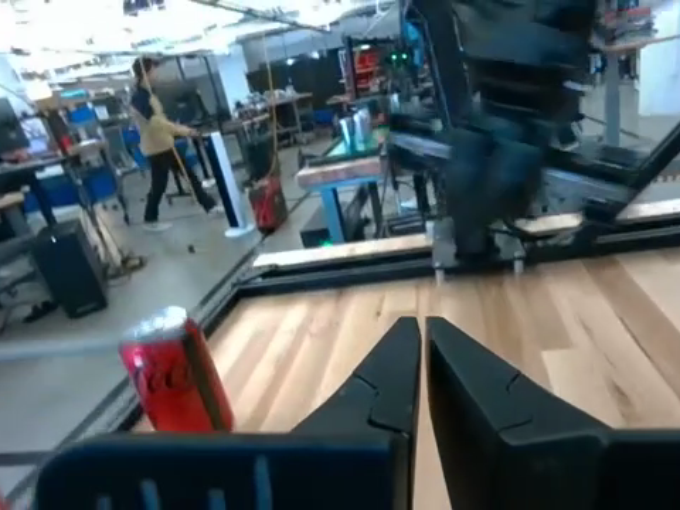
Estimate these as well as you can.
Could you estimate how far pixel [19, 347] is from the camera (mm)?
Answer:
Somewhere near 3149mm.
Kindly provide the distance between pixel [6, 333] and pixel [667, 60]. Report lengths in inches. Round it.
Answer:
It's about 215in.
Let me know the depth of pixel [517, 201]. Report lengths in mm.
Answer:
294mm or so.
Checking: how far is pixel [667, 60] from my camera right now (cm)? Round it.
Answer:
Roughly 348cm from the viewpoint.
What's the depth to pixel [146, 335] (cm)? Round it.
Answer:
39cm from the camera.
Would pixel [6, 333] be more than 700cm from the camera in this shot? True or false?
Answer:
False.
